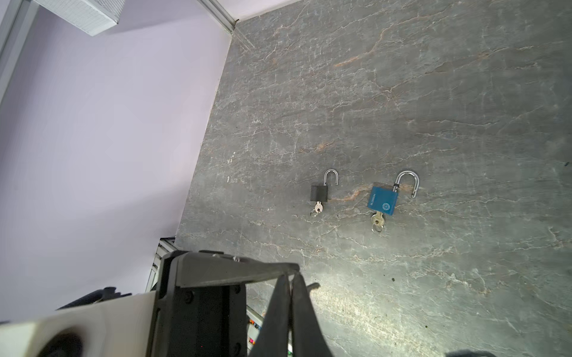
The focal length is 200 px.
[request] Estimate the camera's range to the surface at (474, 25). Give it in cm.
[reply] About 29.7 centimetres.
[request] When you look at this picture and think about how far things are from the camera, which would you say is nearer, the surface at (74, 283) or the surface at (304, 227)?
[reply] The surface at (304, 227).
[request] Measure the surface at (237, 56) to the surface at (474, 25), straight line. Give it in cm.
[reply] About 56.6 centimetres.
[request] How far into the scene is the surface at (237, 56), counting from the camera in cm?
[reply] About 62.3 centimetres.
